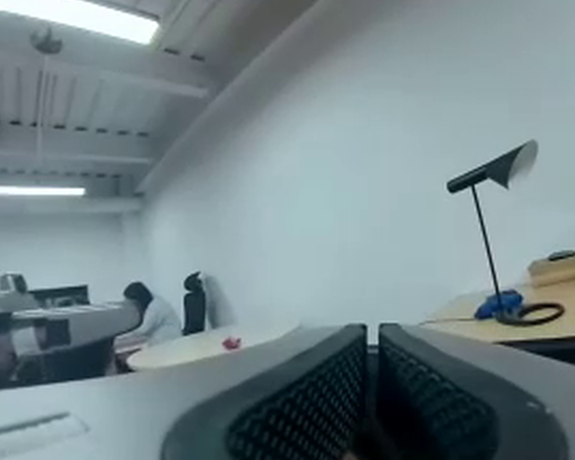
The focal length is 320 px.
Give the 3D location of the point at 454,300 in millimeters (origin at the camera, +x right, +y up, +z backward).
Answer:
(716, -338, -1309)

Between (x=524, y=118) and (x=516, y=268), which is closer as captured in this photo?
(x=524, y=118)

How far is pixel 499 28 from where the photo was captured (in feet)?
3.388

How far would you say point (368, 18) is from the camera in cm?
157.0

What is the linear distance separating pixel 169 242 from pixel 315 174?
9.326 ft

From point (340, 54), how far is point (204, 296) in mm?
2625

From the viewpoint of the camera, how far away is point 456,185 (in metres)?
0.916

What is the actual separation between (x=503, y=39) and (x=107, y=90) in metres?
3.618

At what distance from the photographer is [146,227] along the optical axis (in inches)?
201.15

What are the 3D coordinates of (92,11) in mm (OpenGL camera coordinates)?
(-1078, 1047, -1394)

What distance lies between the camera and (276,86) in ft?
7.503

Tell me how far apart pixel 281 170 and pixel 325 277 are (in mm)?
821

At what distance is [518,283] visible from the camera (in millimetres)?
1168

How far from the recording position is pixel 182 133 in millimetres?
3532

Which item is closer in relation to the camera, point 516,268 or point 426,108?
point 516,268

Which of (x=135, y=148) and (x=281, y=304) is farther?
(x=135, y=148)

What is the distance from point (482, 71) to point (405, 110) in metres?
0.442

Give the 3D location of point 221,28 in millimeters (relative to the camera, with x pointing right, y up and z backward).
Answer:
(-652, 1689, -2506)

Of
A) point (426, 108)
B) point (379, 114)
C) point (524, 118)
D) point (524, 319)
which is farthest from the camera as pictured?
point (379, 114)

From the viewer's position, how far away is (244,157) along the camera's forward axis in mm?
2693

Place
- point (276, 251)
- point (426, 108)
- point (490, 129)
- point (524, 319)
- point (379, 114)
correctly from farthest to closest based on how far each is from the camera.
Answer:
point (276, 251) > point (379, 114) > point (426, 108) > point (490, 129) > point (524, 319)

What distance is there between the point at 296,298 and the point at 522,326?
69.06 inches

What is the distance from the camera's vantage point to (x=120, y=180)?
570.2 centimetres
